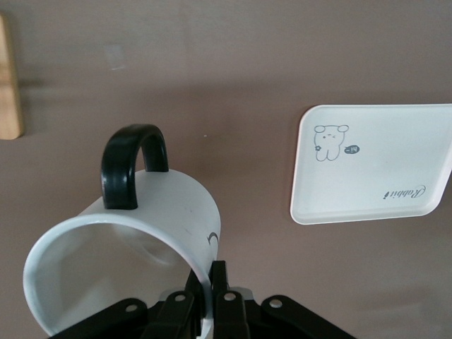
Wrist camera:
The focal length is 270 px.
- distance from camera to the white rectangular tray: 475 mm
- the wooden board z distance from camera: 370 mm
